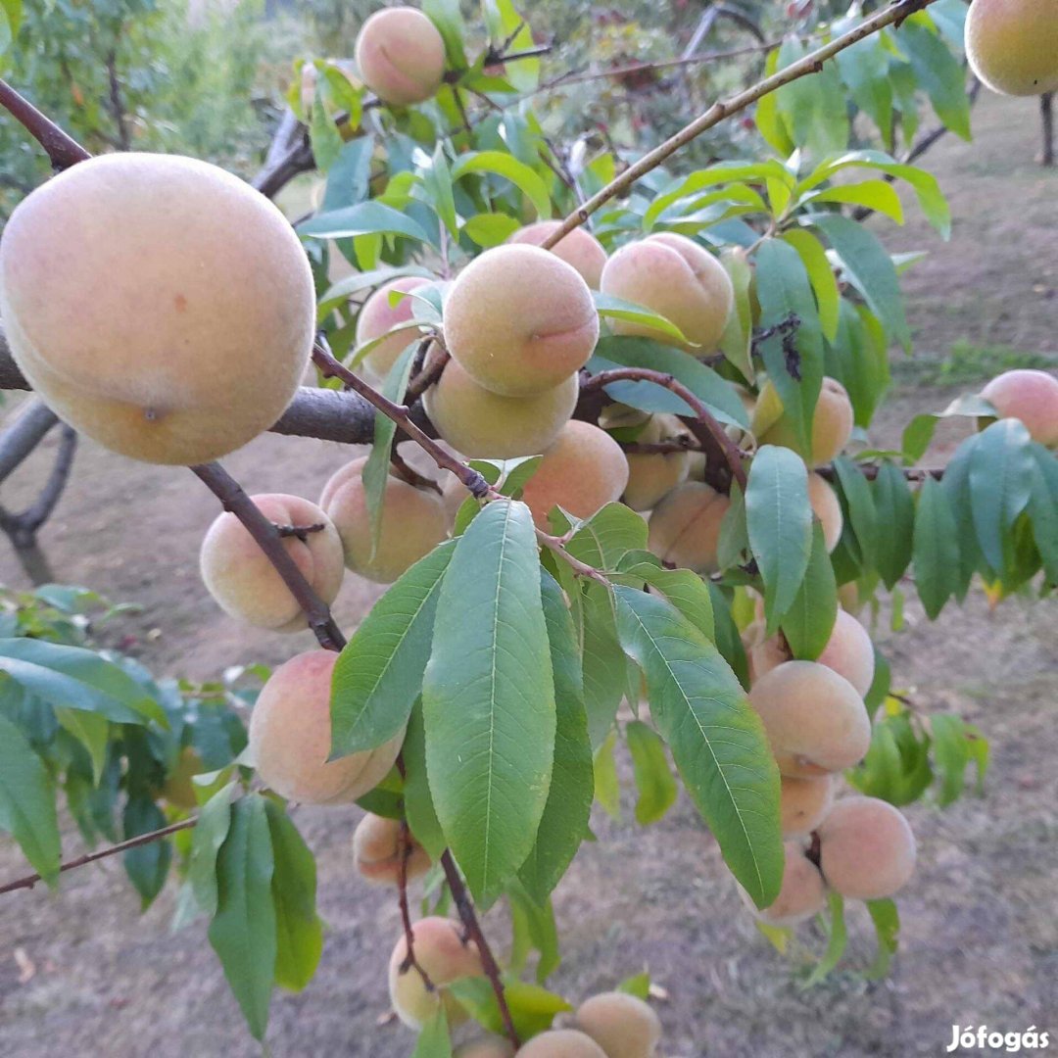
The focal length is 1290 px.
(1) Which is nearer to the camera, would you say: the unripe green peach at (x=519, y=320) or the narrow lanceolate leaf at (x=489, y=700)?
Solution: the narrow lanceolate leaf
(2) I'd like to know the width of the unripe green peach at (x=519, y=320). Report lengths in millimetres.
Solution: I'd put it at 60 millimeters.
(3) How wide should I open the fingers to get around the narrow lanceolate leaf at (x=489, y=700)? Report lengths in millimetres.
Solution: Just about 40 millimeters.
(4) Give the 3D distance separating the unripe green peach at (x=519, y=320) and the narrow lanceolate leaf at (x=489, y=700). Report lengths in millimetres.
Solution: Around 163 millimeters, point to point.
